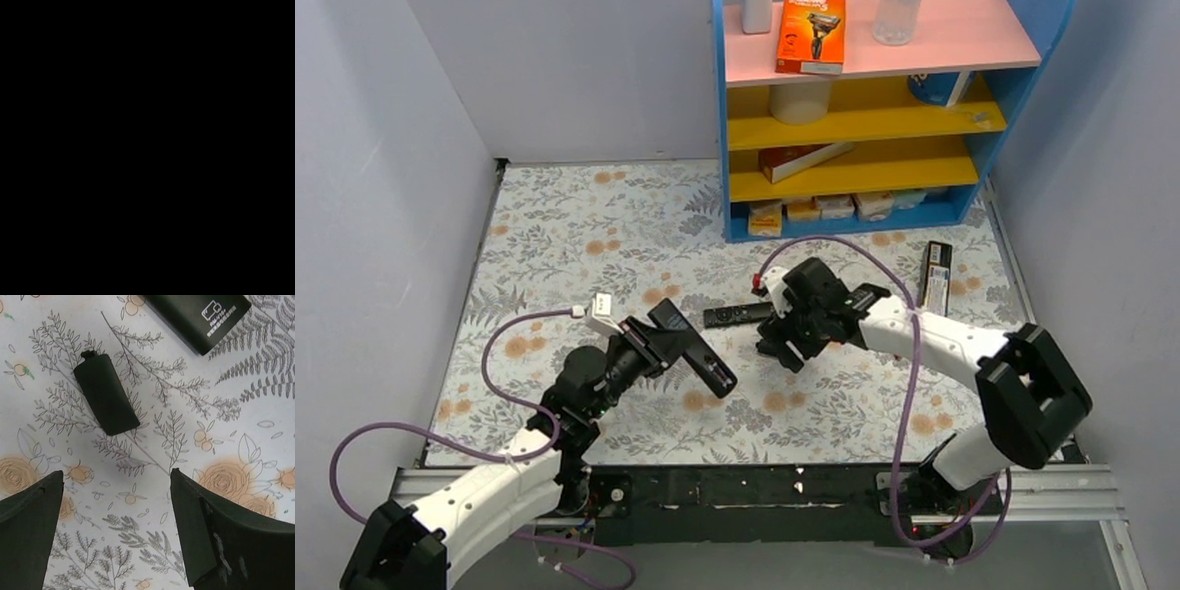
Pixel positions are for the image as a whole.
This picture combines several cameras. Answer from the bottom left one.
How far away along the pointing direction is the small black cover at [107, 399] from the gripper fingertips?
It's 4.8 centimetres.

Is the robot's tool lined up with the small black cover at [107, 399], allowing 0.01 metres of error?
No

